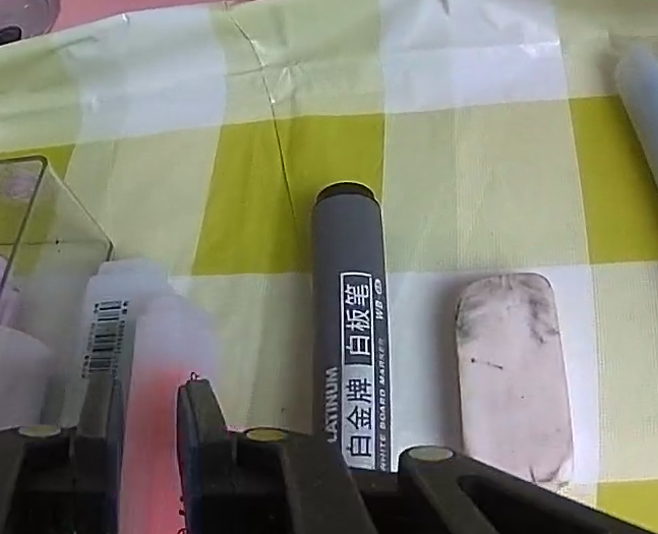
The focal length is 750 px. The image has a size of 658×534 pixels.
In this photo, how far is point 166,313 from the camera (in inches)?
7.13

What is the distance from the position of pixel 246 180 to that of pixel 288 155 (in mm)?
14

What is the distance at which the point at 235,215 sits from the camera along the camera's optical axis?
0.709 ft

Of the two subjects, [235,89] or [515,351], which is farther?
[235,89]

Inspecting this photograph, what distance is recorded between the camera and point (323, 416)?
6.46 inches

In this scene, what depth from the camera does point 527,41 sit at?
216 mm

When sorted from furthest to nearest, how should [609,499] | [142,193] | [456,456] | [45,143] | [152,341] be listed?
[45,143] > [142,193] > [152,341] > [609,499] > [456,456]

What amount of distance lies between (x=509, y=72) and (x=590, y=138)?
0.033 metres

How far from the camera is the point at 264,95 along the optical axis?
0.769ft

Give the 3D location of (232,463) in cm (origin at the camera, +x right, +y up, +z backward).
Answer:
(-1.3, -2.8, -10.4)

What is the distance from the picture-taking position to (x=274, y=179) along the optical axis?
0.220m

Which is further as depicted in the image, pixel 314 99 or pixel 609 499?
pixel 314 99

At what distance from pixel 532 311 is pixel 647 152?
58mm

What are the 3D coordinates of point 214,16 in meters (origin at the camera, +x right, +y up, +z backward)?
(-0.034, 0.078, -0.227)

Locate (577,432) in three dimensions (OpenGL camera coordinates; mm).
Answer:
(58, -37, -164)

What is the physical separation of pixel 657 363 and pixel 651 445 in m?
0.020

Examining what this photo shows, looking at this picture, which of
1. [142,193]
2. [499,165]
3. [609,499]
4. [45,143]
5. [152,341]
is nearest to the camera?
[609,499]

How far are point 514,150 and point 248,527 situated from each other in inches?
5.48

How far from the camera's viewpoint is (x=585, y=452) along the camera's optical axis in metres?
0.161

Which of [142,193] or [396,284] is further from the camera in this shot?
[142,193]

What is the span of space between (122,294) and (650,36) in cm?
16.5

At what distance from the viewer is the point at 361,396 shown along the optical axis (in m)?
0.163

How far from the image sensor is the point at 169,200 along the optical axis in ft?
0.738
